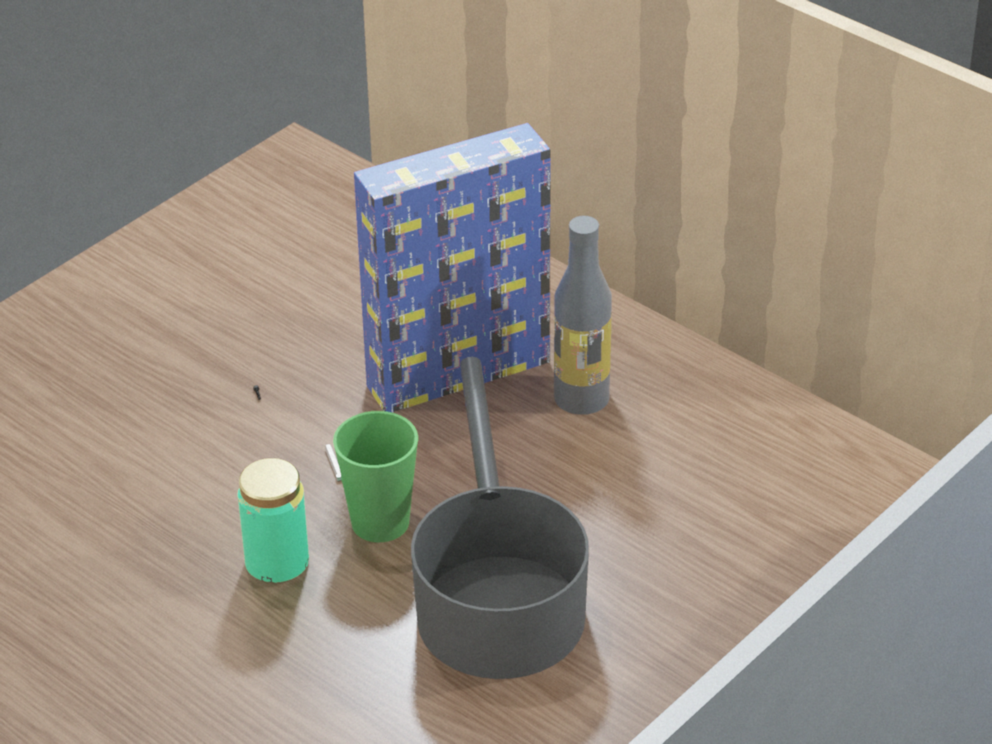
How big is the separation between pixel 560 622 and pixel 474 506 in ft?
0.534

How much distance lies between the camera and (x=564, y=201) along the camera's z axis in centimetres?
305.9

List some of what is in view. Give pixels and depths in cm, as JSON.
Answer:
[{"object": "jar", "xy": [273, 520], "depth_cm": 243.5}, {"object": "pot", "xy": [498, 567], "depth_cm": 250.4}]

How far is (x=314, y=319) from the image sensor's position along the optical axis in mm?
2813

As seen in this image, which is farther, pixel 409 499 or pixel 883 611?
pixel 409 499

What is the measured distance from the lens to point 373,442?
2537mm

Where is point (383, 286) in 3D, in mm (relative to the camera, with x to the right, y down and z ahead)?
(-116, -88, 2577)

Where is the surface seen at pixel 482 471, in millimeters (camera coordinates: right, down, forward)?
(-13, 98, 2474)

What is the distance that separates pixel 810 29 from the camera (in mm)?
2638

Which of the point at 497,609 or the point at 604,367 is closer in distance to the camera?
the point at 497,609

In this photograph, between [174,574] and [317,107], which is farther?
[317,107]

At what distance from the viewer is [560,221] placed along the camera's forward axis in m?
3.083

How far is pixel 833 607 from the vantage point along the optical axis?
85.83 inches

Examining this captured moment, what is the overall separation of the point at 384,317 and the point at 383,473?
210 mm

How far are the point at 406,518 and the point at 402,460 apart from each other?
3.76 inches

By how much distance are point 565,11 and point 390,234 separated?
0.479 m

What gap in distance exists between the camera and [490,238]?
102.47 inches

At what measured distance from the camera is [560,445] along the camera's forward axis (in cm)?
264.6
